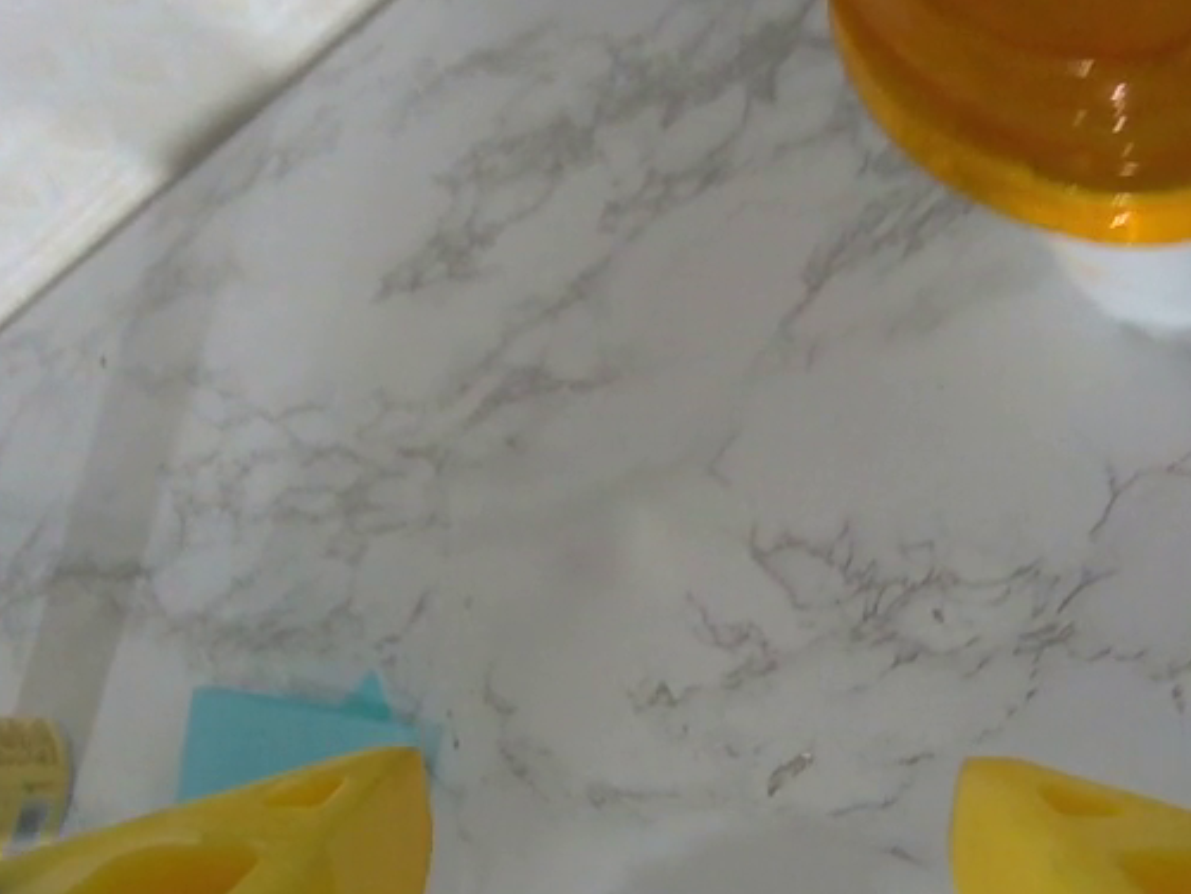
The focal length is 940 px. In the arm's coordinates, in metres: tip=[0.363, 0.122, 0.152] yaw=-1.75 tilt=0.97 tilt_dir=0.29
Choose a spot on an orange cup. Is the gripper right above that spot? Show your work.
Orange cup: at (1118, 29)
Going straight down, the gripper lands at: (1045, 818)
Error right in the picture ≈ 0.051 m
Error up in the picture ≈ 0.103 m
Picture right, in the arm's axes = (cos(yaw), sin(yaw)) = (cos(-1.75), sin(-1.75)) = (-0.178, -0.984)
Picture up, in the arm's axes = (-sin(yaw), cos(yaw)) = (0.984, -0.178)
Move = error right · picture right + error up · picture up = 0.051 · (-0.178, -0.984) + 0.103 · (0.984, -0.178) = (0.092, -0.069) m
Goal = tip + move = (0.363, 0.122) + (0.092, -0.069) = (0.455, 0.053) m
Distance to move = √(0.092² + (-0.069)²) = 0.115 m
Lined up (within 0.02 m)? 0.115 ≥ 0.02, so no
